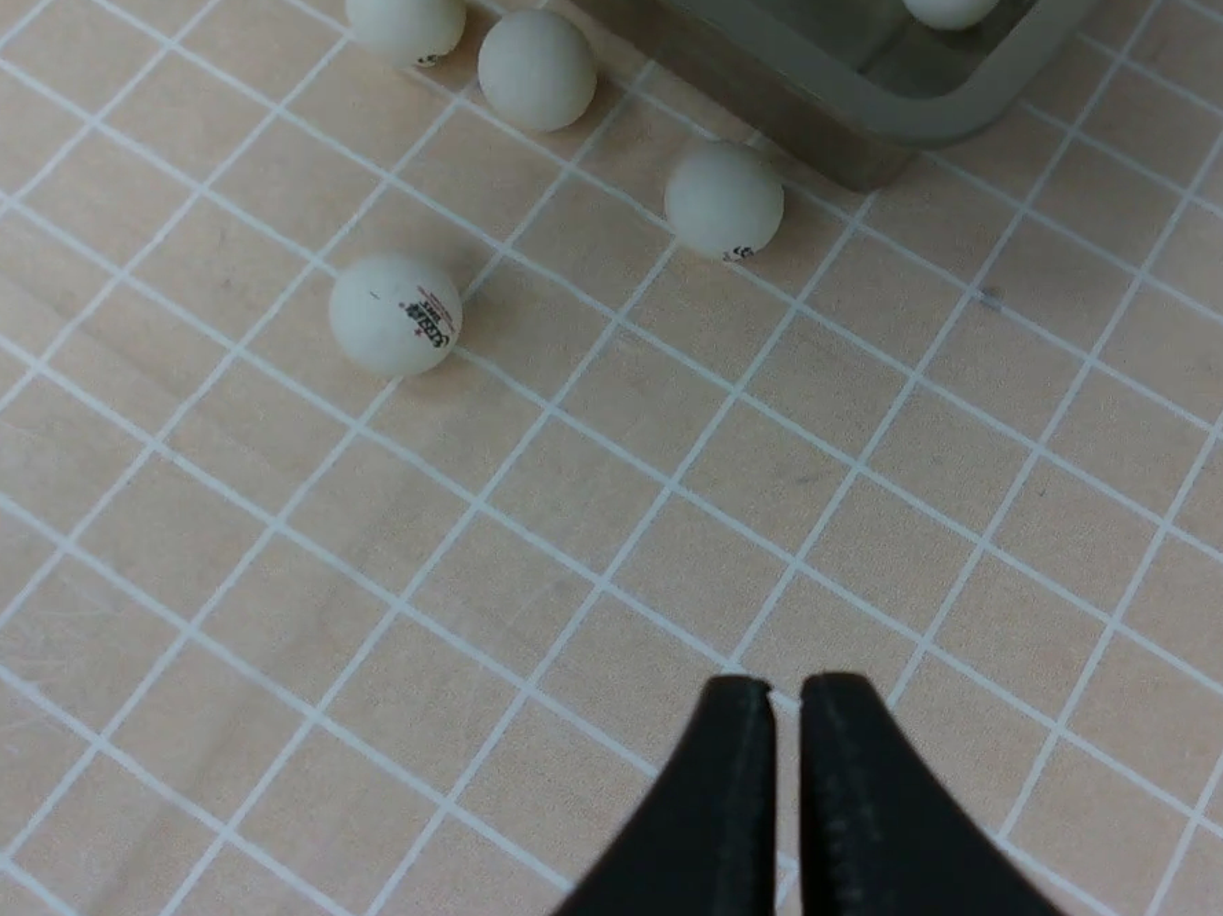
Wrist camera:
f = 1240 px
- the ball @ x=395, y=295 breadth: 0.039 m.
